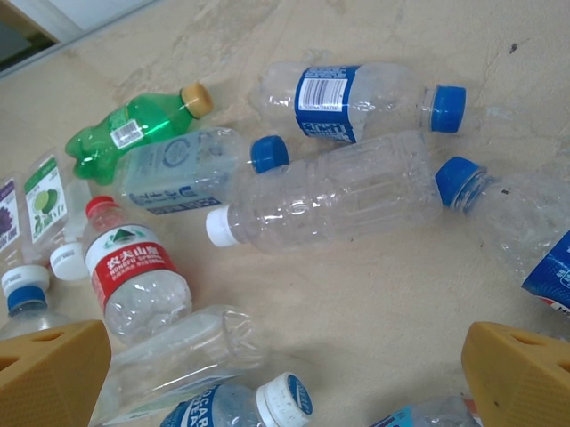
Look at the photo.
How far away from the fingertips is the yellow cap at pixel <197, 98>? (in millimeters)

I estimate 286 millimeters.

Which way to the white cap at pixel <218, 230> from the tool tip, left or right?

My answer: left.

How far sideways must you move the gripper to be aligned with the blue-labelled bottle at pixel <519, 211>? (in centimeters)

11.7 centimeters right or so.

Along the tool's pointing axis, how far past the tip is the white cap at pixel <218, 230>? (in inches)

Still 6.2 inches.

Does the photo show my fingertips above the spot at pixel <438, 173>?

No.

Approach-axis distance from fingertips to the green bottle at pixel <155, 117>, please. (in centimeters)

26.5 centimeters from the fingertips.

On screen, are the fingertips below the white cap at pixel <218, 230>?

Yes.

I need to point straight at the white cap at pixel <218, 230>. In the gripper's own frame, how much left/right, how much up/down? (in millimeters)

Move 50 millimeters left and 58 millimeters down.

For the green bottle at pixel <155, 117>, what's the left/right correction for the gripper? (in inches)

Probably 4.9 inches left.

